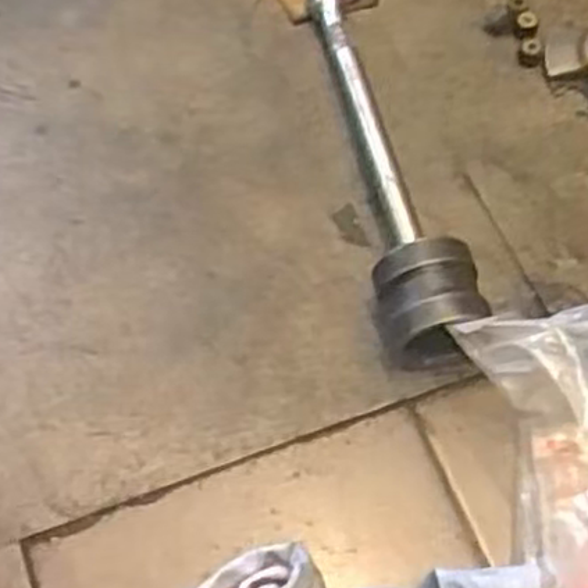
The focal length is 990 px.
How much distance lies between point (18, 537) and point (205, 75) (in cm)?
28.5

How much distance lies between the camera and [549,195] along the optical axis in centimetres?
55.8

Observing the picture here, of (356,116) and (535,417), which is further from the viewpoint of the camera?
(356,116)

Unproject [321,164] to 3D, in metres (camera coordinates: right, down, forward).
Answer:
(0.016, -0.074, 0.567)

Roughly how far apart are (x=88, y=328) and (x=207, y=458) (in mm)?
98

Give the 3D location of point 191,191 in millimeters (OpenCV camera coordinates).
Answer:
(-59, -59, 569)

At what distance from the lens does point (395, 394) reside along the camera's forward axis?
19.99 inches

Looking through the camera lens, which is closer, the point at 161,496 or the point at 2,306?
the point at 161,496

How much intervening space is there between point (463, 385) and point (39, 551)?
0.740 ft

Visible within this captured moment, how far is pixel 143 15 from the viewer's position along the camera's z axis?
61.8 centimetres

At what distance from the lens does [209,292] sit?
0.537 meters

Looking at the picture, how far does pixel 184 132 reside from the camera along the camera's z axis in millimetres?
579

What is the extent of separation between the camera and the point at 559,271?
0.551m

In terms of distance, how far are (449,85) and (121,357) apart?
257 mm

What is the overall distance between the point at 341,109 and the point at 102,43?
0.156m

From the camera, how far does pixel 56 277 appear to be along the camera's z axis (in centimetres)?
54.1

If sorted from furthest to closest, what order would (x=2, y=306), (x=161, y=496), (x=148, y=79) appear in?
(x=148, y=79), (x=2, y=306), (x=161, y=496)

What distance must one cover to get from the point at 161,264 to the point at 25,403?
105 millimetres

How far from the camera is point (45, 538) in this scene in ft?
1.565

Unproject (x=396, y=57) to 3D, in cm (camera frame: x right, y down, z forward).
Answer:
(6.3, -14.6, 61.7)

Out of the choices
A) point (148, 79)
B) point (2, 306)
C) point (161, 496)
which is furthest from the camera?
point (148, 79)

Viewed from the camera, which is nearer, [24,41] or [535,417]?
[535,417]

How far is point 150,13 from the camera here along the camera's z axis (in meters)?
0.618
